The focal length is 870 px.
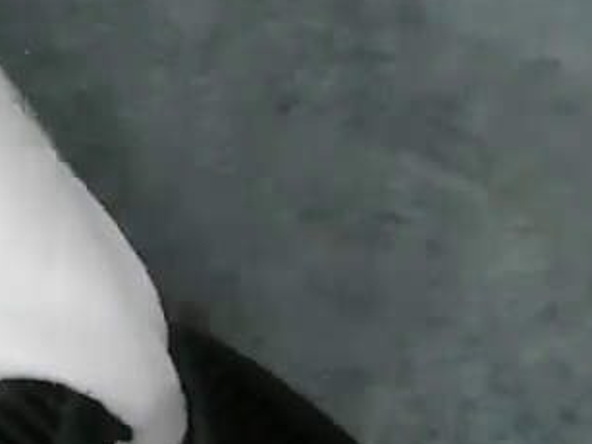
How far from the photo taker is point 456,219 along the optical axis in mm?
216

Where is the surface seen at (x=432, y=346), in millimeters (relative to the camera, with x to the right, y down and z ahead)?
(35, 32, 233)

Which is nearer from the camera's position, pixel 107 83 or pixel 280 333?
pixel 107 83

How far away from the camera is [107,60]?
192 millimetres

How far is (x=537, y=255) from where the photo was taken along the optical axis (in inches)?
8.75

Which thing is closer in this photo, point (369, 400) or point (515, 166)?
point (515, 166)

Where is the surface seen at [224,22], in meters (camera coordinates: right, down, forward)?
(-0.016, -0.043, 0.190)

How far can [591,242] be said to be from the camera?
0.728ft

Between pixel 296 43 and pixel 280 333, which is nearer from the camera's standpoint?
pixel 296 43

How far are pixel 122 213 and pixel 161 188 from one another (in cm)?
1.2

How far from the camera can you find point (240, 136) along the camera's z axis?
20.3 centimetres

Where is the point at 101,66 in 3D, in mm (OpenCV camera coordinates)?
(-43, -35, 193)

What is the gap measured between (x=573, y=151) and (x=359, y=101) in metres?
0.051

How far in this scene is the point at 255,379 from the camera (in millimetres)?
119

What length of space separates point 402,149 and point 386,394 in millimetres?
71

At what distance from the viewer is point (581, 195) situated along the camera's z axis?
0.709 feet

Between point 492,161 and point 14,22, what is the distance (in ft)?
0.371

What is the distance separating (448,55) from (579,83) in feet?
0.099

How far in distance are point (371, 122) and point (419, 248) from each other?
1.40 inches

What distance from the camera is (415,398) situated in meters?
0.240

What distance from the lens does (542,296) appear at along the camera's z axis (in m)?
0.228
